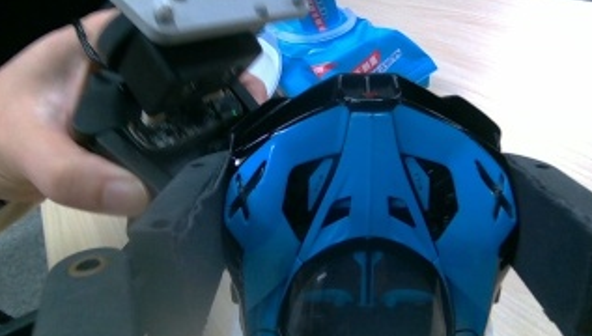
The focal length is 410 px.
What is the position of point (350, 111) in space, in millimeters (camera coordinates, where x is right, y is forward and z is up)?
(10, 74, 11)

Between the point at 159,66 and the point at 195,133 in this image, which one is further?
the point at 195,133

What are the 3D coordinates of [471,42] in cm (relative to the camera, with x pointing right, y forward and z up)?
(19.3, 42.7, 13.9)

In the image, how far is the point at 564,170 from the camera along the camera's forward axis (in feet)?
0.877

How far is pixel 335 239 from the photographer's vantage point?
0.242 ft

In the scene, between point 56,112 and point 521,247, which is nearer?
point 521,247

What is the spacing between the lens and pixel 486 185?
0.245 feet

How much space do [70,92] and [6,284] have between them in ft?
5.080

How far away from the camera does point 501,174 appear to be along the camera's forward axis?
0.250ft

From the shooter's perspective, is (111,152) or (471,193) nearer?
(471,193)

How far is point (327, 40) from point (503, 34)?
217 mm

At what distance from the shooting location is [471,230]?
0.074 meters

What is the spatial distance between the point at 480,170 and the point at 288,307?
0.145ft

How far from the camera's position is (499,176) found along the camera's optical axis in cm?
7.6

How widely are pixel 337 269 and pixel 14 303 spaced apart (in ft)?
5.161

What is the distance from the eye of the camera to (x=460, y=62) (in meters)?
0.401

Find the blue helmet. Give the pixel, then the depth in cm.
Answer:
(366, 211), 7.3 cm

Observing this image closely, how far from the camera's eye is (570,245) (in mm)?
66
